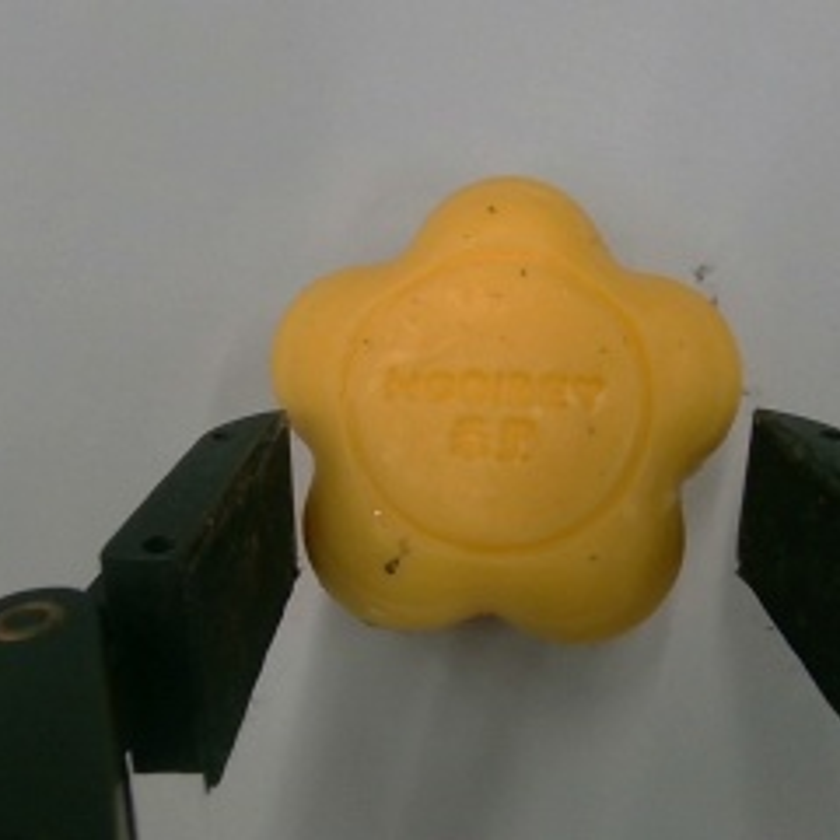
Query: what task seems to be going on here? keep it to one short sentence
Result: the gripper looks to be lined up to grab or release the object between its jaws.
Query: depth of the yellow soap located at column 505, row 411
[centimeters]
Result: 9.5 centimeters.
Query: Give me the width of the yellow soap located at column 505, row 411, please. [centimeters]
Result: 5.9 centimeters.
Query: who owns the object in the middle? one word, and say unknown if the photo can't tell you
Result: unknown
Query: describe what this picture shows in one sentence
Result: a yellow, flower-shaped object with raised lettering sits on a plain light grey surface between two dark gripper jaws.
